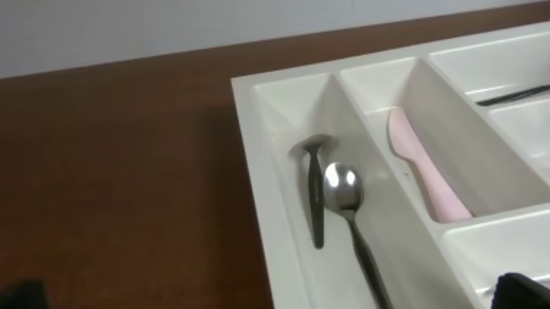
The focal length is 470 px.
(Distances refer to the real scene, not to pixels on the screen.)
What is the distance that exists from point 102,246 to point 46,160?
0.488 feet

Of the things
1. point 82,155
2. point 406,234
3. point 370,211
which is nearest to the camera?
point 406,234

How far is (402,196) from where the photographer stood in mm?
287

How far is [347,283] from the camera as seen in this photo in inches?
11.44

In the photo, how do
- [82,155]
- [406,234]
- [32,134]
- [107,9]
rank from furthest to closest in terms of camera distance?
[107,9] → [32,134] → [82,155] → [406,234]

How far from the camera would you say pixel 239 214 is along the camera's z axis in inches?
14.06

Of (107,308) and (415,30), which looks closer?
(107,308)

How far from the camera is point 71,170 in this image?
0.427 metres

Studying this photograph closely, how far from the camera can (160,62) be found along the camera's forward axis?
23.40 inches

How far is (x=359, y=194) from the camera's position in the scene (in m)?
0.338

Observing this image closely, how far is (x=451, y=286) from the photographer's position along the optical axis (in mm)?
237

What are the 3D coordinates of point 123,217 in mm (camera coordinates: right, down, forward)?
(-119, 50, 369)

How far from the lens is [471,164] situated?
1.141 ft

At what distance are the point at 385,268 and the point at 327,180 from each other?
7.6 cm

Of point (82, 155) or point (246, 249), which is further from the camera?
point (82, 155)

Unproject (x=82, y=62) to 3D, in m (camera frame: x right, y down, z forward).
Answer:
(-0.255, -0.122, 0.613)

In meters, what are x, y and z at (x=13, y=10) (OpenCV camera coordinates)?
(-0.326, -0.180, 0.572)

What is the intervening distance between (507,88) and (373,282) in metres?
0.264

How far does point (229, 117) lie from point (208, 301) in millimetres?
216

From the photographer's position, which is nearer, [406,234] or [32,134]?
[406,234]

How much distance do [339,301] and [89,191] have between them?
235 mm

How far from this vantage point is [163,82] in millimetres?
548

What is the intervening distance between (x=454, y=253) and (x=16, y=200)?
0.351 metres
